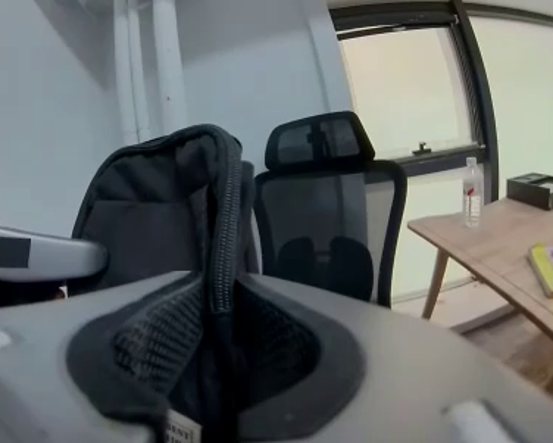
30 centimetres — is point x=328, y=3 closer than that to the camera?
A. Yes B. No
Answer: B
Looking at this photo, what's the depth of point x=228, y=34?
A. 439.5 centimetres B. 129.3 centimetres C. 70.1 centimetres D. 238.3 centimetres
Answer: C
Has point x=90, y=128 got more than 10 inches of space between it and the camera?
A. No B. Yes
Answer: B
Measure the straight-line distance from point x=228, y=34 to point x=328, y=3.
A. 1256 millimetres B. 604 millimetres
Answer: B
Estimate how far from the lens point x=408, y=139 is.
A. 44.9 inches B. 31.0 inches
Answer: A
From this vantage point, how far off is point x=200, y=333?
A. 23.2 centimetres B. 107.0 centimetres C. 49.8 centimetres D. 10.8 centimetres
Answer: D
